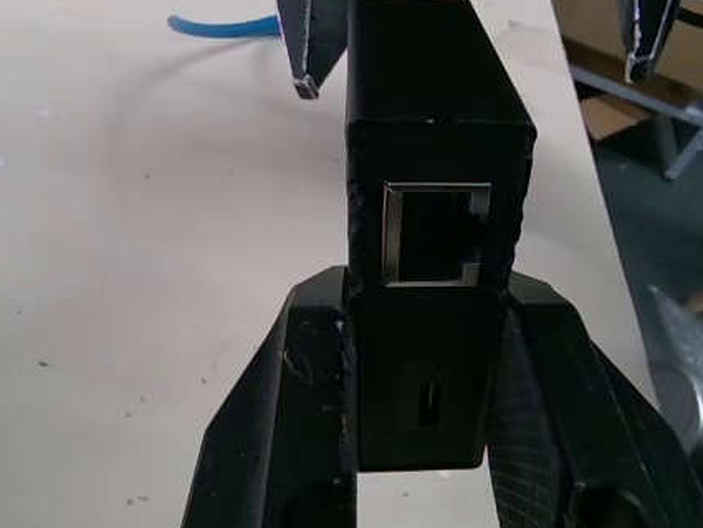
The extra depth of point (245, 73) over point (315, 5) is 0.216 metres.
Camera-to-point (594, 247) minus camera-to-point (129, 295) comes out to 0.082 metres.
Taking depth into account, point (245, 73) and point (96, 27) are 0.077 metres apart.
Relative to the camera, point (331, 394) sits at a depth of 0.068 metres.
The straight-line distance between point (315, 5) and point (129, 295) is 0.150 metres.
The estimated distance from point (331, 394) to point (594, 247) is 0.269 metres.
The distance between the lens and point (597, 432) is 0.064 metres.
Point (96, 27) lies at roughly 0.318 metres from the camera.
